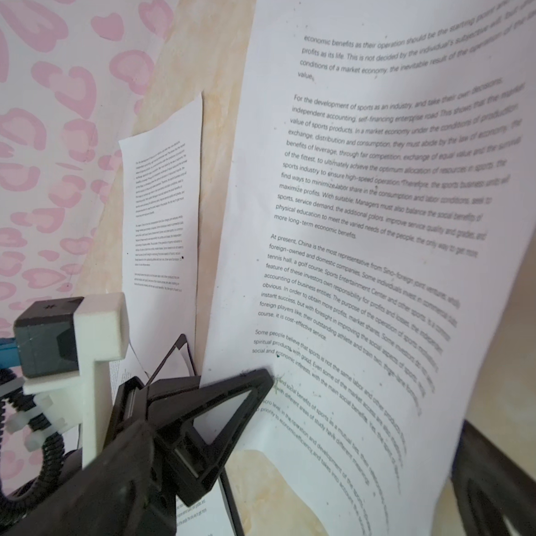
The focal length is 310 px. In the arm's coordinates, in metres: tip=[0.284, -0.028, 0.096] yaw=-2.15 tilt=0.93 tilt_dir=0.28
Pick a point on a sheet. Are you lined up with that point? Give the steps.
Sheet: pixel (414, 95)
Where the gripper would land if lowered vertically: (416, 379)
Error right in the image ≈ 0.005 m
Error up in the image ≈ 0.140 m
Image right, in the arm's axes = (cos(yaw), sin(yaw)) = (cos(-2.15), sin(-2.15)) = (-0.547, -0.837)
Image up, in the arm's axes = (-sin(yaw), cos(yaw)) = (0.837, -0.547)
Move = error right · image right + error up · image up = 0.005 · (-0.547, -0.837) + 0.140 · (0.837, -0.547) = (0.114, -0.081) m
Goal = tip + move = (0.284, -0.028) + (0.114, -0.081) = (0.398, -0.109) m
Distance to move = √(0.114² + (-0.081)²) = 0.140 m
Lined up (within 0.02 m)? 0.140 ≥ 0.02, so no
